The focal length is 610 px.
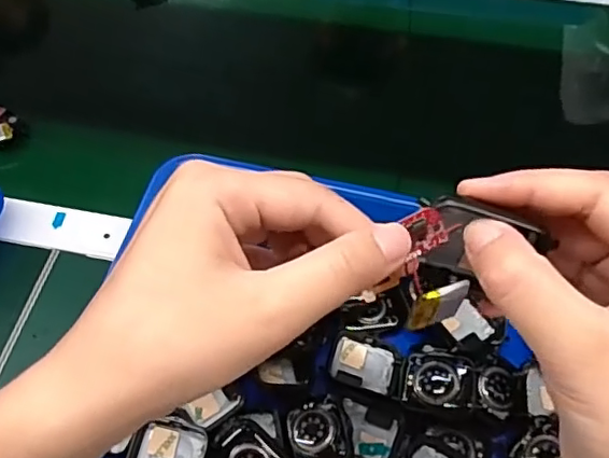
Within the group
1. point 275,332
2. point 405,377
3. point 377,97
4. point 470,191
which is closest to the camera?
point 275,332

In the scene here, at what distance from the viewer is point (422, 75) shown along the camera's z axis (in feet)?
3.594

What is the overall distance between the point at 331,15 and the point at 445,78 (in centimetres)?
23.0

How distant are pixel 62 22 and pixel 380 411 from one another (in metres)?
1.381

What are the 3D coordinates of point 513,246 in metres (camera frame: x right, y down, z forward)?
(0.065, 0.006, 0.199)

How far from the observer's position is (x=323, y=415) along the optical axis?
335 mm

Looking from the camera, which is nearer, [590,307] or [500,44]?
[590,307]

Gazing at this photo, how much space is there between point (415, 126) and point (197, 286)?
3.250ft

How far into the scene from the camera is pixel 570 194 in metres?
0.206

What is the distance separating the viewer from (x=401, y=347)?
37.8 cm

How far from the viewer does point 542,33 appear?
979mm

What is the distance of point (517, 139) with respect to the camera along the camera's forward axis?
102.0 centimetres

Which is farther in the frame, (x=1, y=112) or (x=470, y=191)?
(x=1, y=112)

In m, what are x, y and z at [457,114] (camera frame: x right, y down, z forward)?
(0.257, -0.192, 1.077)

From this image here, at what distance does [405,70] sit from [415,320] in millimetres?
948

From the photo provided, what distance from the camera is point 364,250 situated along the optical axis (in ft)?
0.627

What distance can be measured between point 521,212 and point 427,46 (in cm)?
92.8

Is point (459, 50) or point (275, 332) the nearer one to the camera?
point (275, 332)

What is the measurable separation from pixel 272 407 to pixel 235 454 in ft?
0.116

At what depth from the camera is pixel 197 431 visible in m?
0.320

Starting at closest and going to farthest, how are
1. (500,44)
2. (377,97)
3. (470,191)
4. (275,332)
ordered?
(275,332) < (470,191) < (500,44) < (377,97)

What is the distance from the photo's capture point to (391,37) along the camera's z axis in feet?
3.575

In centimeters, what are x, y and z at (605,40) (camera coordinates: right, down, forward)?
(33.7, -21.2, 73.8)
